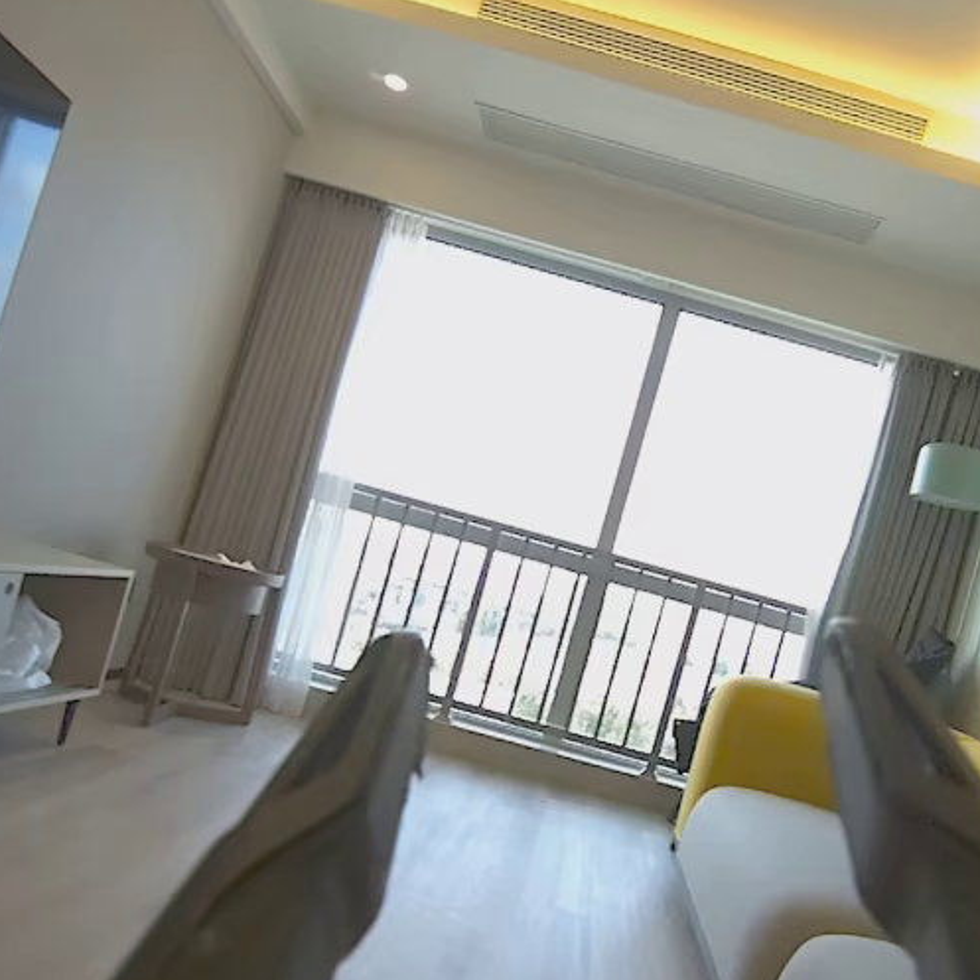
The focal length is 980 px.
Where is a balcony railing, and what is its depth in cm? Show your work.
Pixel: (588, 639)
Edges: (535, 732), (586, 546)
Apparent size = √((586 − 535)² + (732 − 546)²) = 193 px
Actual size ≈ 73.5 cm
Depth = focal length × actual size ÷ apparent size = 980 × 73.5 ÷ 193 = 373.2 cm
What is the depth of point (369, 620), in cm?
370.8
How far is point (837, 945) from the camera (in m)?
1.491
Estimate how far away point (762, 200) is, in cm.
362.2
